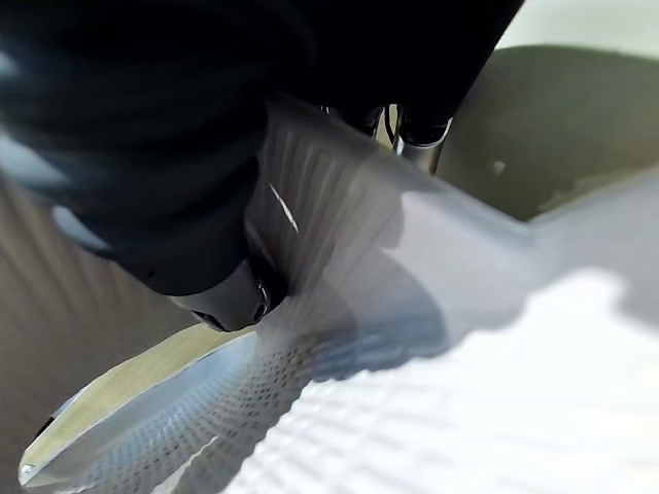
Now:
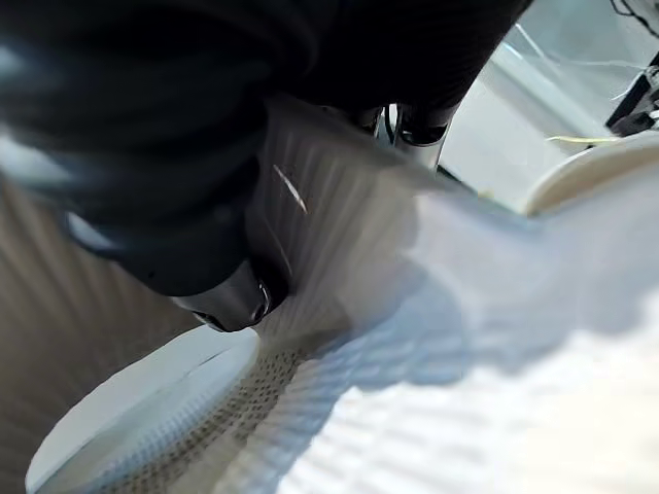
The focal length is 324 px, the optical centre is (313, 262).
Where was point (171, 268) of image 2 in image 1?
on the gripper
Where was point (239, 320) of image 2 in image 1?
on the gripper
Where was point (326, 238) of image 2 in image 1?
moved
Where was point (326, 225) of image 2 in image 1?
moved
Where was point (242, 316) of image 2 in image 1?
on the gripper
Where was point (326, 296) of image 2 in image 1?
moved
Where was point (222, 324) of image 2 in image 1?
on the gripper
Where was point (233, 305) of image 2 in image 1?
on the gripper
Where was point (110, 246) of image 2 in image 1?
on the gripper
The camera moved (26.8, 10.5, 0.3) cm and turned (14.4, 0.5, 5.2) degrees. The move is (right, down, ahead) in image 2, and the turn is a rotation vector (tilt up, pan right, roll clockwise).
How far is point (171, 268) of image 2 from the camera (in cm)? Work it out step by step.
In image 1: it moves with the camera, so can't triangulate
Estimated depth ~ 6.8 cm
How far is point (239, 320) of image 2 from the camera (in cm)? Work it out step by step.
In image 1: it moves with the camera, so can't triangulate
Estimated depth ~ 8.9 cm
